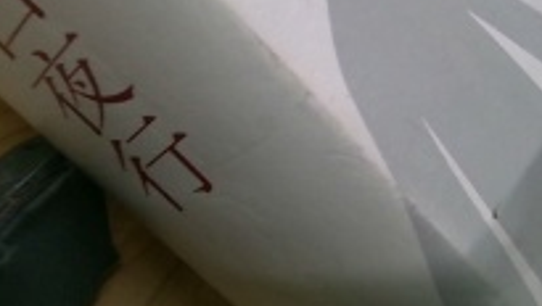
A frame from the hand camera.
Q: Where along the depth axis is the book at (273, 64), counting from the camera, in cm?
A: 5.9
Q: Between the spot at (334, 77) and the book at (273, 64), how far is it, in cm?
A: 0.8
Q: What's the straight distance from the spot at (27, 32) over to the spot at (67, 61), in cm?
A: 0.5
Q: Estimate the distance from the camera to the spot at (334, 77). Measure in cm.
A: 6.3
Q: Let me know the depth of the spot at (508, 51). Measure in cm.
A: 8.6
Q: How far is the spot at (263, 178) from me, looking through this camera, in cm?
A: 6.4
Q: Check whether the distance from the camera to the spot at (27, 32) exceeds 3 centimeters.
A: yes
Q: More than 4.9 centimeters between the camera and the spot at (30, 22)?
A: yes
